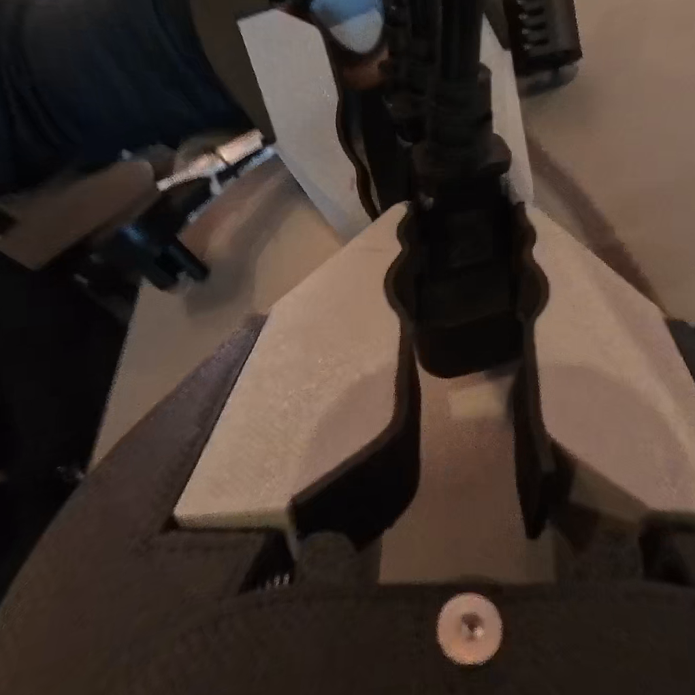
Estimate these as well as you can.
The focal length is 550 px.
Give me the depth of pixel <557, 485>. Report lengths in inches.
Approximately 2.7 inches
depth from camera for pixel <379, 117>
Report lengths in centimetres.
Approximately 18.8 centimetres
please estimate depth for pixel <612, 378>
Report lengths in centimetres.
Approximately 7.6 centimetres
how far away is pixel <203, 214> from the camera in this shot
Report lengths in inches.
Approximately 12.3 inches
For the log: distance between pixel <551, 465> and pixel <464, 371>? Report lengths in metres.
Approximately 0.079 metres
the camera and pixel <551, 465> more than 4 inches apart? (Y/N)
N
